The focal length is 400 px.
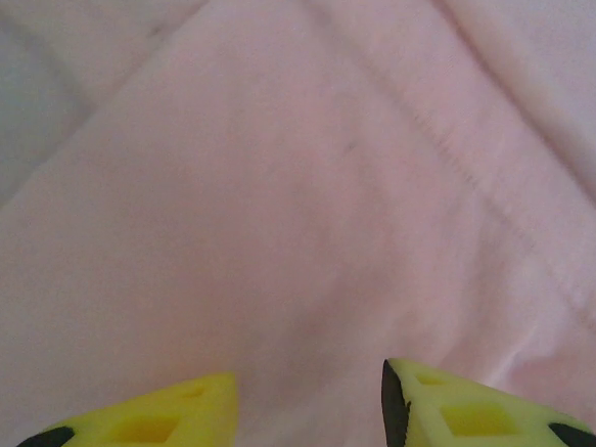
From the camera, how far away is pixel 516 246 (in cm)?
11.7

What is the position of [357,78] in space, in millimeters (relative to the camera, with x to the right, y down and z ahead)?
(16, -38, 106)

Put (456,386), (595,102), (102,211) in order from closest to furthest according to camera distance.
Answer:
1. (456,386)
2. (102,211)
3. (595,102)

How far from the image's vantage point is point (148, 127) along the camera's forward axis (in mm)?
98

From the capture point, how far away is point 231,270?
0.103 m

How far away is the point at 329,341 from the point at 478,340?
4.5 cm

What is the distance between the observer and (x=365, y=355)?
111mm

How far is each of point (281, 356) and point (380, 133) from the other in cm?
6.5

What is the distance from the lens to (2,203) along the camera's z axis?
0.307 ft

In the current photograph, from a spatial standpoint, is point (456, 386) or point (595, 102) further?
point (595, 102)

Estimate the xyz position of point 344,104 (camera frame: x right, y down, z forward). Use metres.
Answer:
(0.012, -0.031, 0.105)

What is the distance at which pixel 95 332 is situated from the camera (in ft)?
0.323

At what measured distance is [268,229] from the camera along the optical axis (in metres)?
0.104

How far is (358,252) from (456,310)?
35mm

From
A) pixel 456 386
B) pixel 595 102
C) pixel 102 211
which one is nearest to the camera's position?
pixel 456 386

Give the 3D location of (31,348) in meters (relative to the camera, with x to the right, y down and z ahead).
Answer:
(-0.064, 0.030, 0.096)

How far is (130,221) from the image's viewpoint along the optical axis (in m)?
0.098

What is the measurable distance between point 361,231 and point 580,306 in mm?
75

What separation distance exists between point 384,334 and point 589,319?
0.222 ft

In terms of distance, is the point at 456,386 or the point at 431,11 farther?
the point at 431,11

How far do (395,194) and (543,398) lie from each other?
3.17 inches

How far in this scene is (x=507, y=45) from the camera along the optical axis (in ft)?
0.368

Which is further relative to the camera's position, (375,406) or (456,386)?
(375,406)
